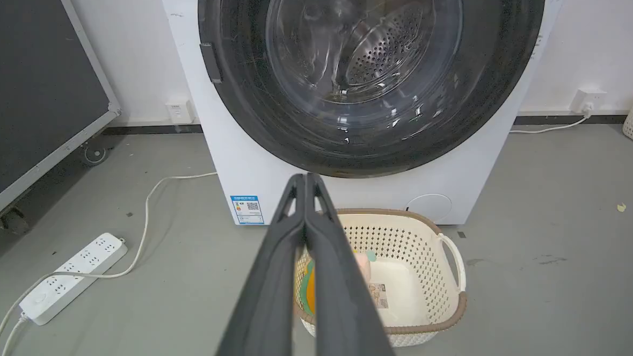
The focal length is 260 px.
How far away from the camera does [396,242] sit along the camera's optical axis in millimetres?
610

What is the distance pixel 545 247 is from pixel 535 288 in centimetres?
13.5

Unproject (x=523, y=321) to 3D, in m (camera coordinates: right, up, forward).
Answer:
(0.423, -0.294, 0.535)

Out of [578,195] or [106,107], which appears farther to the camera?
[106,107]

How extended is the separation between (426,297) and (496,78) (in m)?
0.432

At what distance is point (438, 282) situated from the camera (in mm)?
509

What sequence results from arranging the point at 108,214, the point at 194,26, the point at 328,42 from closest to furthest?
the point at 194,26 < the point at 328,42 < the point at 108,214

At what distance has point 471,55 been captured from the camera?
0.392 m

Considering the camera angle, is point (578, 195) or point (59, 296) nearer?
point (59, 296)

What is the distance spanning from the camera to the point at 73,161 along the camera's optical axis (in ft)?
3.431

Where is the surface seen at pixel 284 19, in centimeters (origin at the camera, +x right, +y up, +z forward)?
(-5.3, 25.6, 40.9)

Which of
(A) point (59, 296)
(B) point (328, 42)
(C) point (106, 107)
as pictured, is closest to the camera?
(B) point (328, 42)

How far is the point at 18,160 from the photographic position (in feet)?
2.295

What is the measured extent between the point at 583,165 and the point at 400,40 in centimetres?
91.3

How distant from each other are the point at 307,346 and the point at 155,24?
3.610 feet

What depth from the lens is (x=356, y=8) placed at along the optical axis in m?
0.405

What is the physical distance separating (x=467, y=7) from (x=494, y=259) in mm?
567

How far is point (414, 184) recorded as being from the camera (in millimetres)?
594

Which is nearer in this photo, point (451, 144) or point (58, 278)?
point (451, 144)

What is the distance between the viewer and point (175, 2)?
37.2 centimetres

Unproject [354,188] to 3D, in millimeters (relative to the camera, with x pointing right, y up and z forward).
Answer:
(86, -25, 607)

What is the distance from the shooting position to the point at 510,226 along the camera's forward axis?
2.341 ft

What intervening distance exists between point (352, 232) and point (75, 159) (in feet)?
3.846
